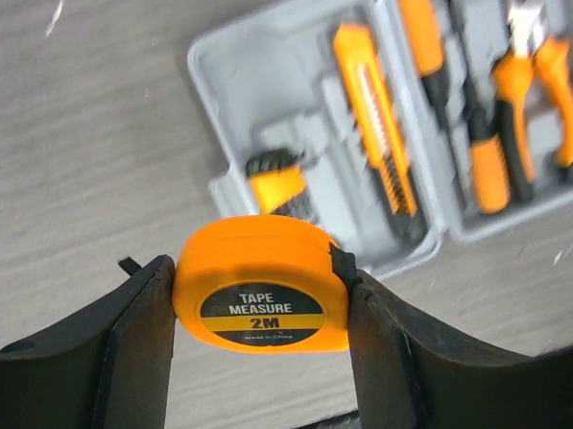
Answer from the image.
| breadth of the tape measure at <266, 271> | 2.1 inches. |
| distance camera to the case | 11.0 inches. |
| sensor-to-tape measure at <266, 271> distance | 4.6 inches. |
